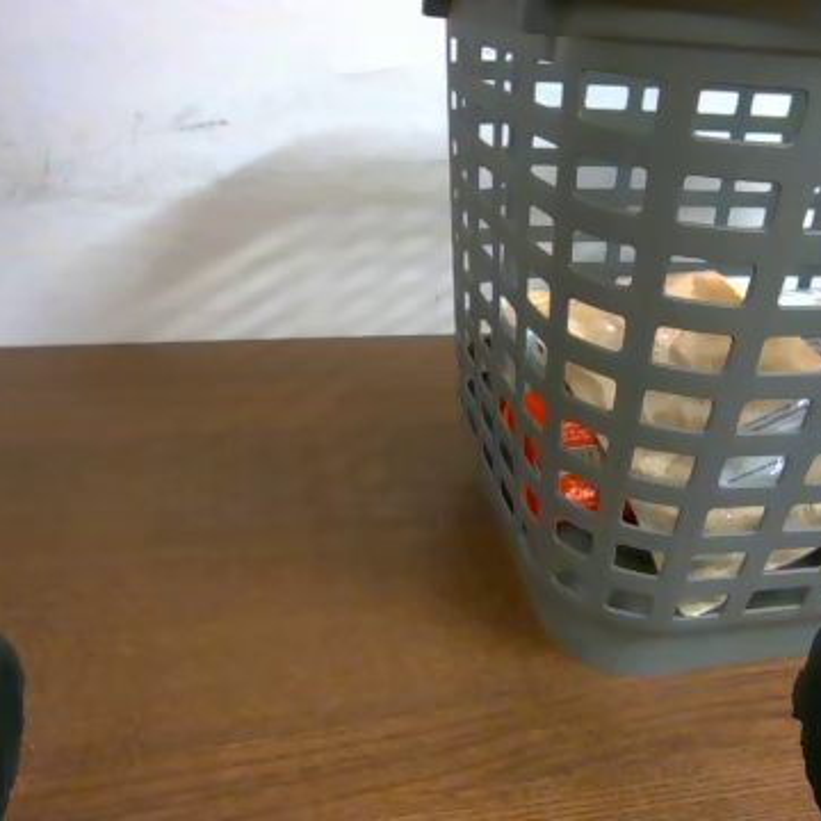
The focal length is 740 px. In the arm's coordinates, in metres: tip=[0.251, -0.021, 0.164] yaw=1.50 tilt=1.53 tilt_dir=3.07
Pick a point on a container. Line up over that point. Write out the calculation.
Container: at (730, 635)
Where the gripper would land: below the picture
Offset right in the picture ≈ 0.141 m
Offset up in the picture ≈ 0.176 m
Picture right, in the arm's axes = (cos(yaw), sin(yaw)) = (cos(1.50), sin(1.50)) = (0.071, 0.997)
Picture up, in the arm's axes = (-sin(yaw), cos(yaw)) = (-0.997, 0.071)
Move = offset right × picture right + offset up × picture up = 0.141 × (0.071, 0.997) + 0.176 × (-0.997, 0.071) = (-0.165, 0.153) m
New position = tip + move = (0.251, -0.021) + (-0.165, 0.153) = (0.086, 0.132) m
Length of the move = √((-0.165)² + 0.153²) = 0.225 m
Lined up to begin with (within 0.02 m)? 0.225 ≥ 0.02, so no
